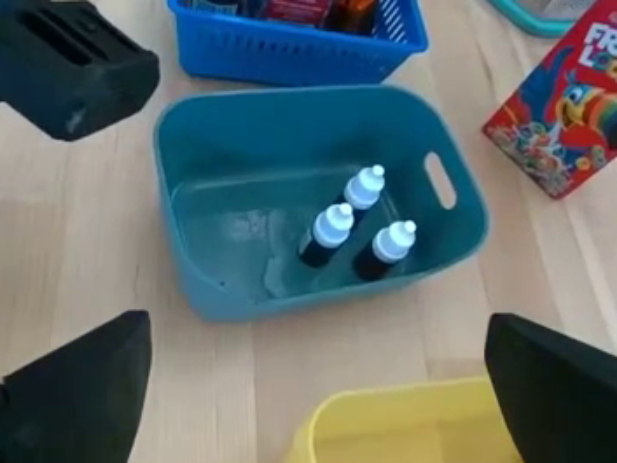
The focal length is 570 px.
quick check: the spot at pixel (46, 439) or the spot at pixel (343, 144) closer to cam?

the spot at pixel (46, 439)

Estimate how far the spot at pixel (90, 63) lies from the spot at pixel (332, 451) in the physical scene. Roughly is fine.

202mm

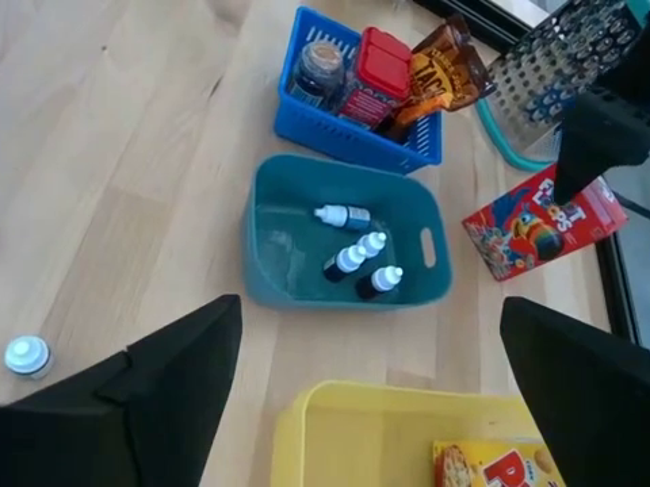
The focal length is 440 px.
quick check: the spot at pixel (267, 160) or the spot at pixel (362, 29) closer to cam?

the spot at pixel (267, 160)

Estimate how far the spot at pixel (424, 79) lies from the spot at pixel (53, 129) in the physical scene. Roughly is fine.

299mm

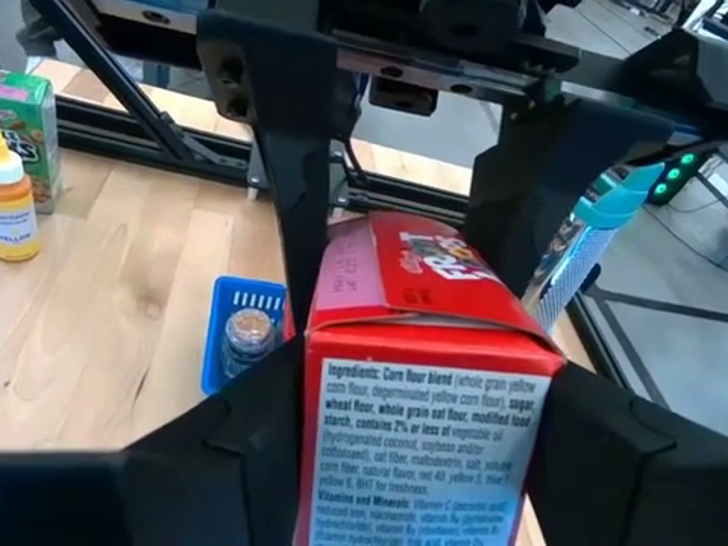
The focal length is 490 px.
quick check: the spot at pixel (715, 379) or the spot at pixel (542, 445) closer to cam?

the spot at pixel (542, 445)

Estimate how far the spot at pixel (278, 246) lies from the spot at pixel (305, 208) in the physical scene. Roughly is fine.

439mm

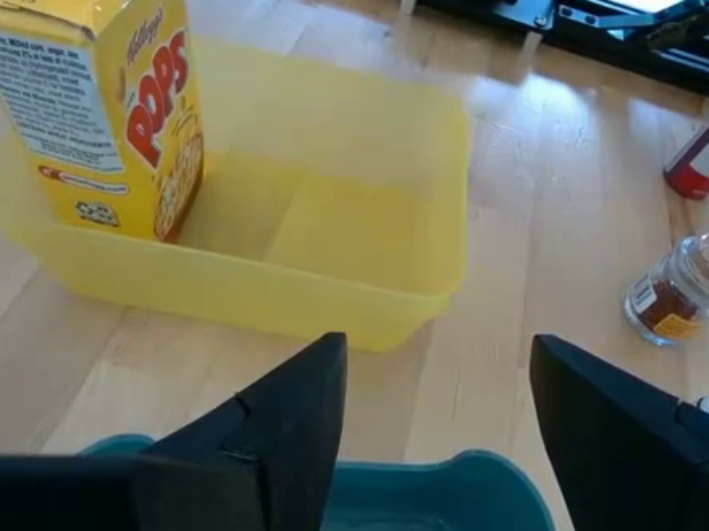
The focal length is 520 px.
quick check: the spot at pixel (226, 344) or the spot at pixel (318, 476) closer to cam?

the spot at pixel (318, 476)

Estimate how far the spot at pixel (191, 146) lies from the spot at pixel (478, 373) in the physical scene. Roughly is fine.

180mm

